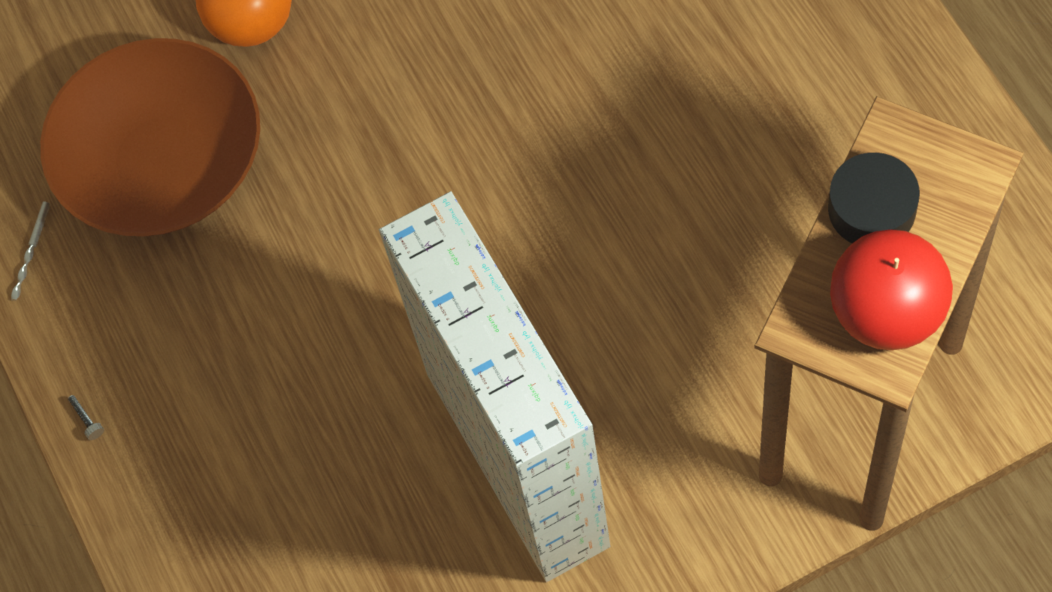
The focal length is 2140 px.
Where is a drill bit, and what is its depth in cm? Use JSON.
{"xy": [30, 249], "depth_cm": 172.4}
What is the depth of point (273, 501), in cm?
162.7
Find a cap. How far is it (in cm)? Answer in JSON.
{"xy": [872, 196], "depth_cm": 133.9}
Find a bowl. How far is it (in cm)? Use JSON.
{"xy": [150, 137], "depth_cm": 175.8}
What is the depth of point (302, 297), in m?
1.69
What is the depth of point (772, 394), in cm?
142.7
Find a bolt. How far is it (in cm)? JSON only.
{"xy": [92, 427], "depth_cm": 164.8}
